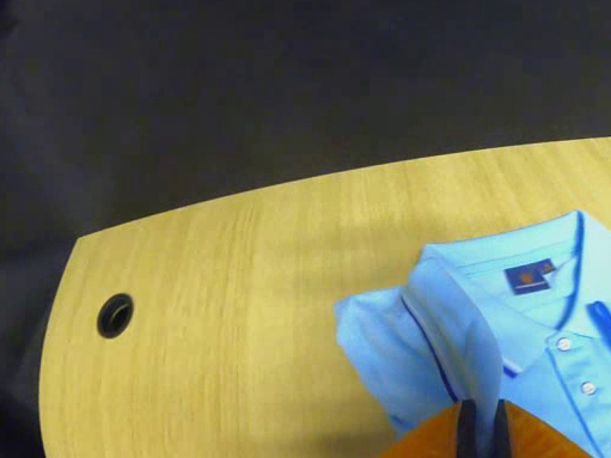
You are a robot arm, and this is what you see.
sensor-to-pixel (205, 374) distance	27.9cm
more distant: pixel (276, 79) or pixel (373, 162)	Pixel (373, 162)
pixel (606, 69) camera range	23.8cm
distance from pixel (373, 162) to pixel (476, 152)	10.8cm
